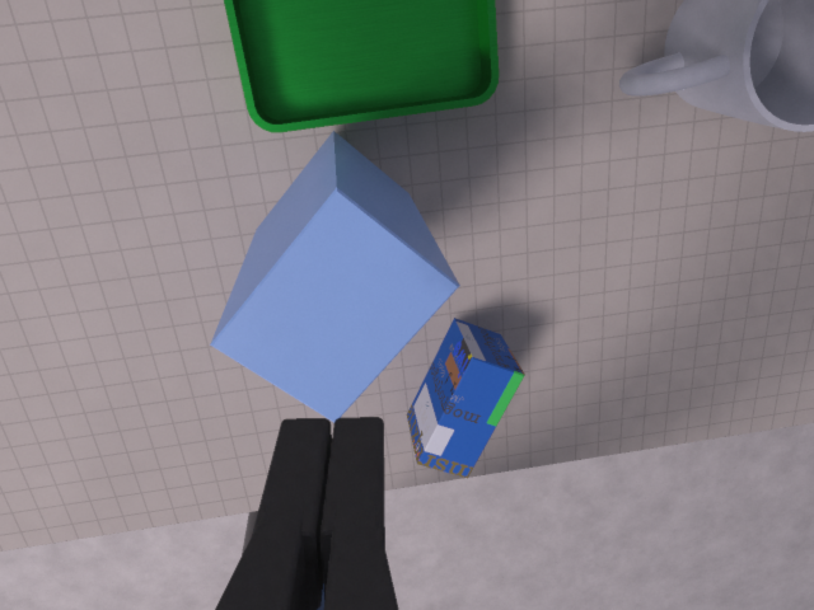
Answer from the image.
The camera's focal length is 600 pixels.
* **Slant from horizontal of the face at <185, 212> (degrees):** 0°
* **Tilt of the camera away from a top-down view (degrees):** 24°
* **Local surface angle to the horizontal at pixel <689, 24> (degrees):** 87°
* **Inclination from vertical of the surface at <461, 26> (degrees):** 90°
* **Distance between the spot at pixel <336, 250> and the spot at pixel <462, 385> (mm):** 160 millimeters
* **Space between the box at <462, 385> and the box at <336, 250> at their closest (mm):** 74 millimeters
